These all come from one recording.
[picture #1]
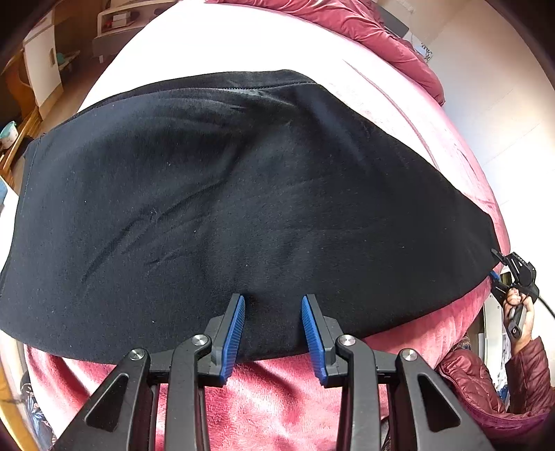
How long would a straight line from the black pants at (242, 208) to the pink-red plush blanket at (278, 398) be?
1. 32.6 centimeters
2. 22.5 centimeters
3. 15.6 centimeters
3.
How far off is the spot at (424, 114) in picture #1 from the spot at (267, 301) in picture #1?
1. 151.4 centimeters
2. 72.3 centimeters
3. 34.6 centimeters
2.
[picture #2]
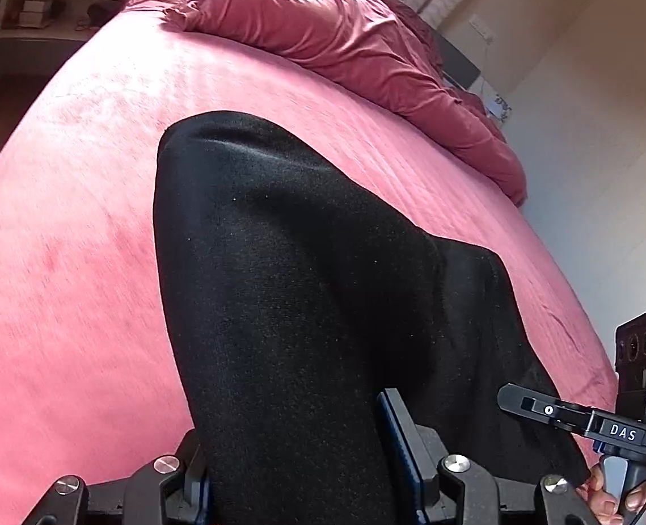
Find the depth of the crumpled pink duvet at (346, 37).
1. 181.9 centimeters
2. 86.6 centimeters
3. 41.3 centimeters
2.
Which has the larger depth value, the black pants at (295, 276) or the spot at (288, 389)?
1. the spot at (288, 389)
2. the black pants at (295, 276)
2.
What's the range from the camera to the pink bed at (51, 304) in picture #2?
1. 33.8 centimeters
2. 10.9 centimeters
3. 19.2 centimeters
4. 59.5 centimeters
3.
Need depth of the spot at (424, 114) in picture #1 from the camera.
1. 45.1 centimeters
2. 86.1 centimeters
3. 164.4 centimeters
1.
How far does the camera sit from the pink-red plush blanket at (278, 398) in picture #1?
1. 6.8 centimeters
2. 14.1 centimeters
2.
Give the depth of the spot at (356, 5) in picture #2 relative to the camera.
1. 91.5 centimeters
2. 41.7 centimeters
1.
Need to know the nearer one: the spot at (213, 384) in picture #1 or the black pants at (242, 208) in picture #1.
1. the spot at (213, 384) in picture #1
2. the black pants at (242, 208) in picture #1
1.
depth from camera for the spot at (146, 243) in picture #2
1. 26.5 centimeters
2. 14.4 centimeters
1.
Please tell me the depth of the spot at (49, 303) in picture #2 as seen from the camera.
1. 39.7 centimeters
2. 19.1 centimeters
2.
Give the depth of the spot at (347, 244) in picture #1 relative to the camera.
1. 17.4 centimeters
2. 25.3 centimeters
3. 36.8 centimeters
1.
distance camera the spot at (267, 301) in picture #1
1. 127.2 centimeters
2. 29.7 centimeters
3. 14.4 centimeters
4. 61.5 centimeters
3.
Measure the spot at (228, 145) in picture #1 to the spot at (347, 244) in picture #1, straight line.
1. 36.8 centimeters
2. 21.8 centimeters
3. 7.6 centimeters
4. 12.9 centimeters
4.
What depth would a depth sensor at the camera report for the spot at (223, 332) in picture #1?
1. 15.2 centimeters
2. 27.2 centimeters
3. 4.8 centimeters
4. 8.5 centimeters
4.
